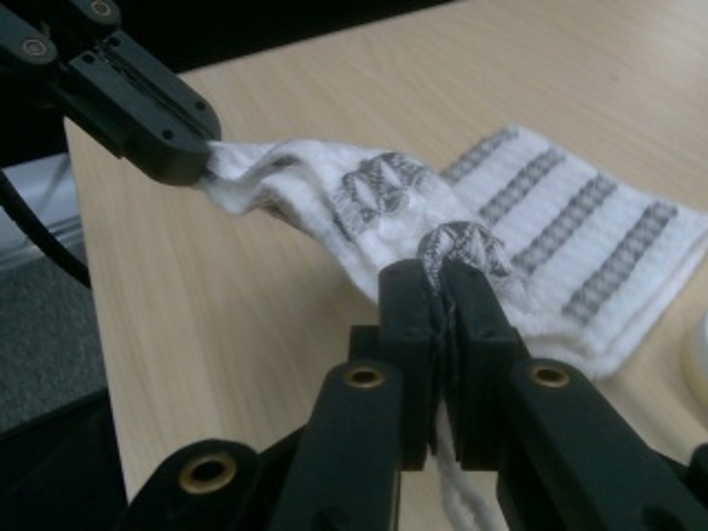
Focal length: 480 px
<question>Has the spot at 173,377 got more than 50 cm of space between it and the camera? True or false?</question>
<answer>False.</answer>
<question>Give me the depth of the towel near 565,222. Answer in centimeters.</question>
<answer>Roughly 26.6 cm from the viewpoint.</answer>
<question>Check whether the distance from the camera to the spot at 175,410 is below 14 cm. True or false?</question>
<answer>False.</answer>
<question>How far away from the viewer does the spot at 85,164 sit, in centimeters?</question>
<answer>It's roughly 32.9 cm from the lens.</answer>
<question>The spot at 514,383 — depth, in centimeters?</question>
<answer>It's roughly 6.7 cm from the lens.</answer>
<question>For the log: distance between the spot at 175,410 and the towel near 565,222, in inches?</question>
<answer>Around 8.7 in, point to point.</answer>
